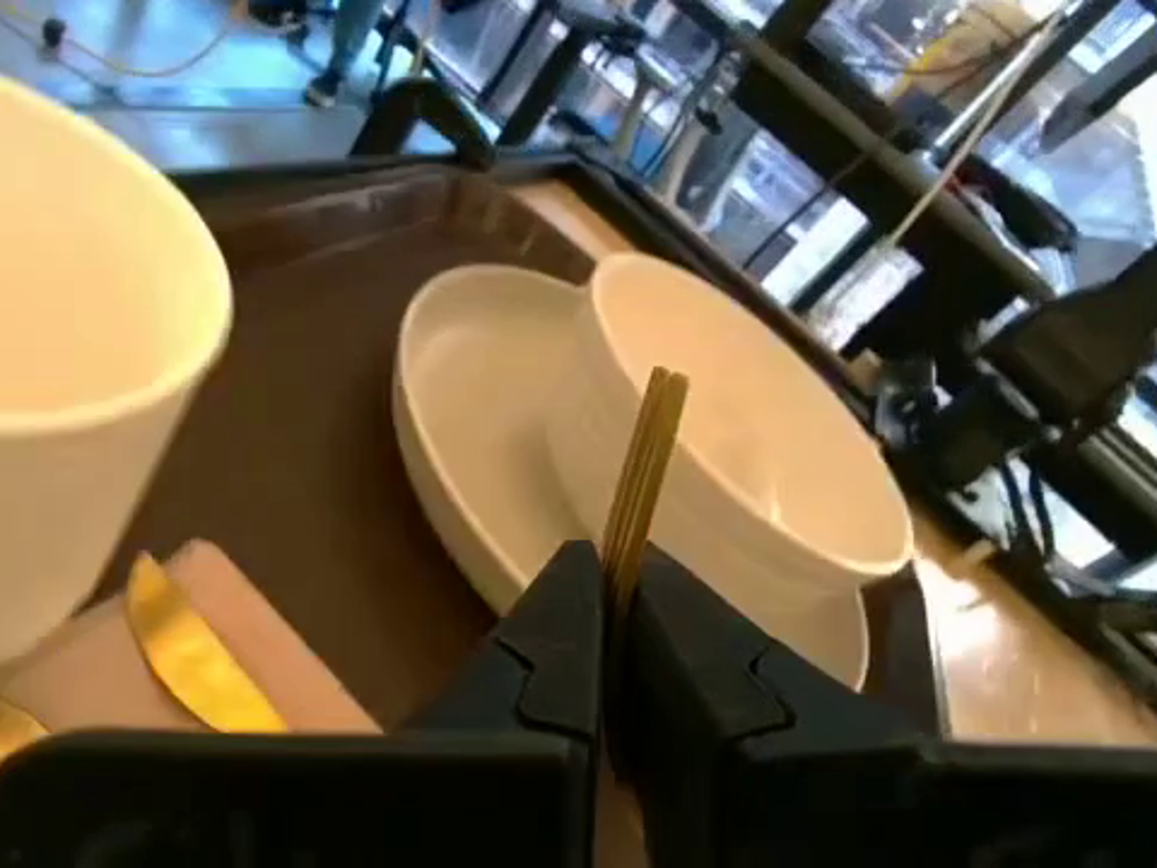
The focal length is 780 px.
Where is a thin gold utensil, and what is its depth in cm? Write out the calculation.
Position in the image: (191, 661)
Edges: (163, 682), (218, 639)
Span in the image = √((218 − 163)² + (682 − 639)²) = 70 px
Actual span ≈ 1.5 cm
Distance from the camera = focal length × actual span / span in the image = 780 × 1.5 / 70 = 16.7 cm
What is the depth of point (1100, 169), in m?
2.740
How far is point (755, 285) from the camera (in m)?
0.652
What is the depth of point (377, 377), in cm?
30.2
